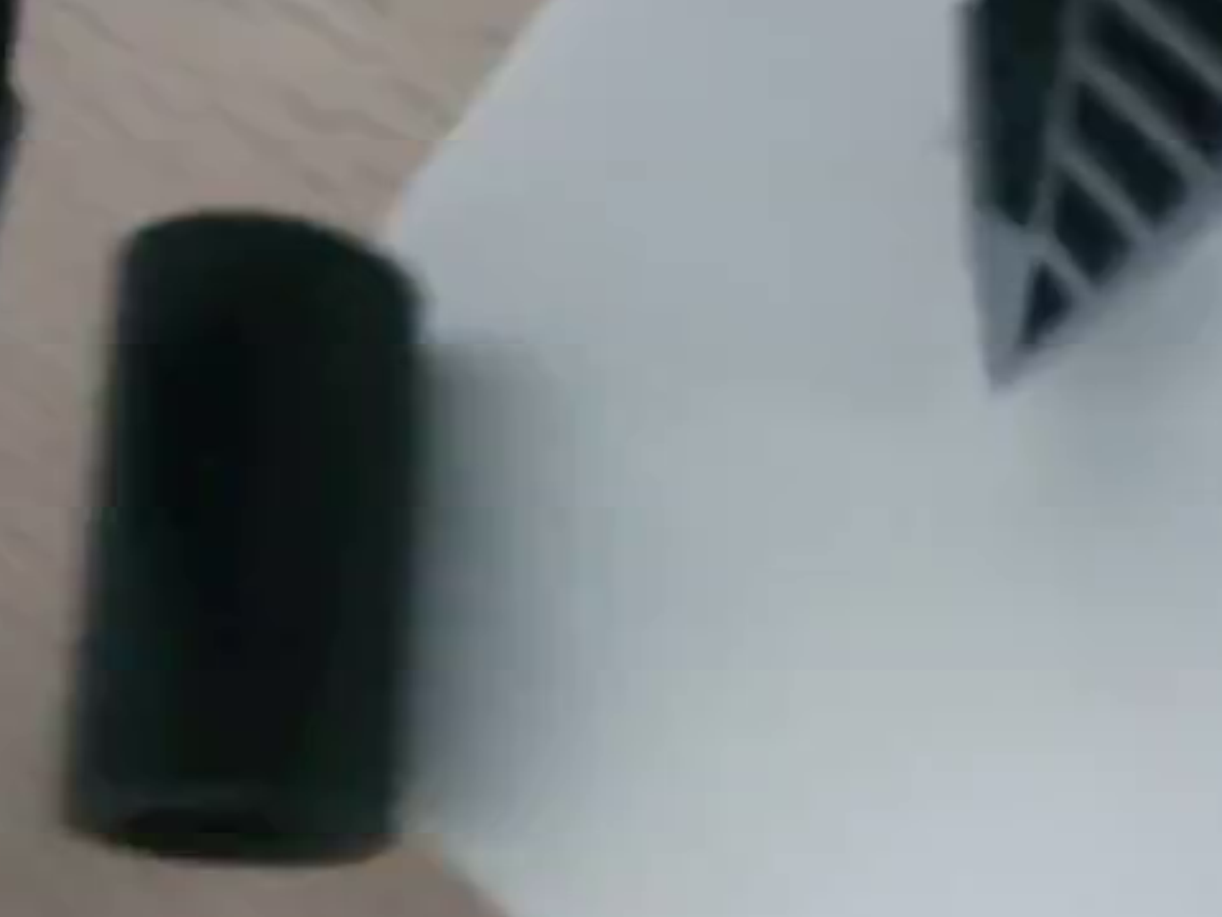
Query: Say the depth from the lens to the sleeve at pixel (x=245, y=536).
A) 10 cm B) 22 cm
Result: A)
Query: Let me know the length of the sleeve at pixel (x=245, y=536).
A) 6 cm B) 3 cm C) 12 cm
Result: A)
